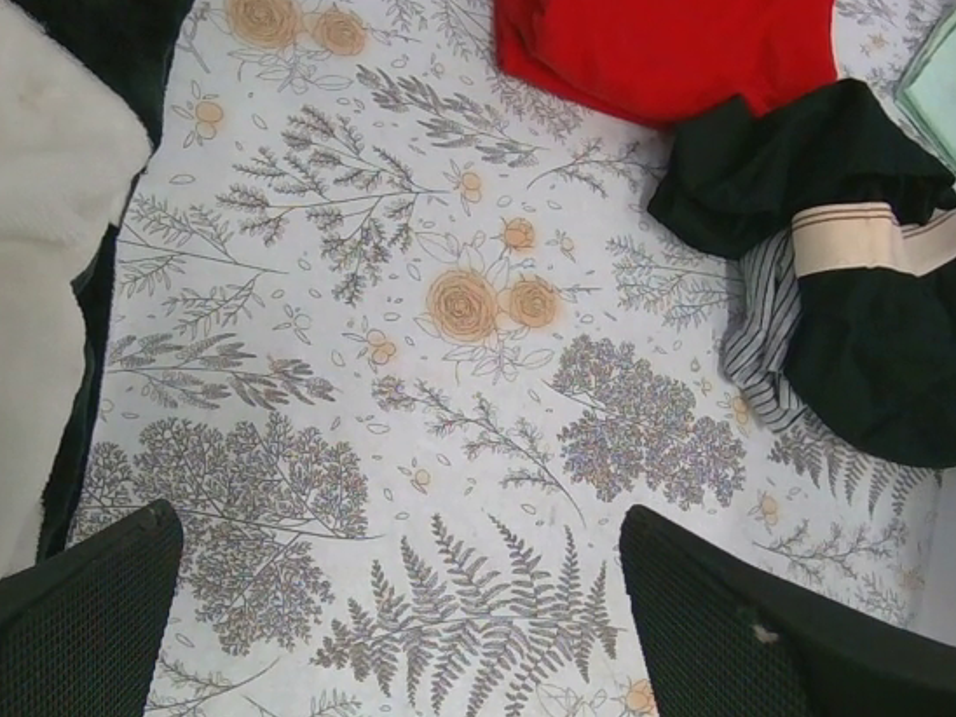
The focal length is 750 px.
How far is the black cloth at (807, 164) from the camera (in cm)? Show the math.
Real size ≈ 14.9 cm
Opposite edges: (657, 192), (916, 144)
Size in the image = √((916 − 657)² + (192 − 144)²) = 263 px
Depth = focal length × real size ÷ size in the image = 750 × 14.9 ÷ 263 = 42.5 cm
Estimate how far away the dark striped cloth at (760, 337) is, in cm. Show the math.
Real size ≈ 10.4 cm
Opposite edges: (756, 246), (765, 424)
Size in the image = √((765 − 756)² + (424 − 246)²) = 178 px
Depth = focal length × real size ÷ size in the image = 750 × 10.4 ÷ 178 = 43.8 cm
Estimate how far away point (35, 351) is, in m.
0.187
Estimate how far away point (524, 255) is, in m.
0.407
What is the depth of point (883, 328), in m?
0.400
